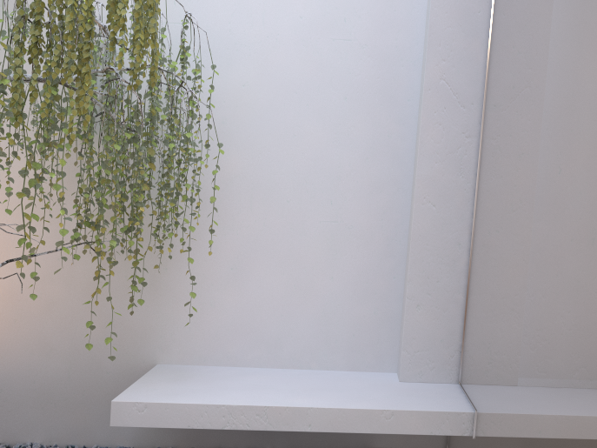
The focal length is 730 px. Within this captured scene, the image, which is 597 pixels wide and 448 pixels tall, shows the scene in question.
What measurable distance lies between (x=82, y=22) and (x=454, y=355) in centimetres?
210

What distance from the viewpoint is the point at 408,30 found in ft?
11.8

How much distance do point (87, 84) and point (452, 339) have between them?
1.92 metres

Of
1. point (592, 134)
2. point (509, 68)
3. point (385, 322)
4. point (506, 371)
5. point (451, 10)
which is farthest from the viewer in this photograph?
point (385, 322)

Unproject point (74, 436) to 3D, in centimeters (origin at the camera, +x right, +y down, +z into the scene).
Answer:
(-104, 103, 375)

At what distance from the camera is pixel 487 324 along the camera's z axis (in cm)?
285

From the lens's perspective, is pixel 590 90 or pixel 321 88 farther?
pixel 321 88

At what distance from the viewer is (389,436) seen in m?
3.64

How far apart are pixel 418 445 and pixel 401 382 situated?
1.44 ft

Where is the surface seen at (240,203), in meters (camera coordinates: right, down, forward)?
(-0.27, -0.10, 3.67)

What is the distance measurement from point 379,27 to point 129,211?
1469 millimetres

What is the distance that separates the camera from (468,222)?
340cm

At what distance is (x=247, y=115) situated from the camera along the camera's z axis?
12.0 feet

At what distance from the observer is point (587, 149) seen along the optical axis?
1747 millimetres

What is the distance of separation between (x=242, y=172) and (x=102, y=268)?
758 mm

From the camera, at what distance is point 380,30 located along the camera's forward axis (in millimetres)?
3607

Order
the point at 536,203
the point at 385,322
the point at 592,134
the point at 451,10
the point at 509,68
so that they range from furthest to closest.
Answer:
the point at 385,322 > the point at 451,10 > the point at 509,68 > the point at 536,203 > the point at 592,134

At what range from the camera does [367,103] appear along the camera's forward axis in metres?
3.62

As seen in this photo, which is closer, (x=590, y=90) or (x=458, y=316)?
(x=590, y=90)

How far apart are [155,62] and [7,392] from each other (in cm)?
184

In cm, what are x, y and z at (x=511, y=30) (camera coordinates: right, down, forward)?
(83, -78, 287)

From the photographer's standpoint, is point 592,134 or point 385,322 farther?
point 385,322

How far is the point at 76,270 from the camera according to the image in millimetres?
3736
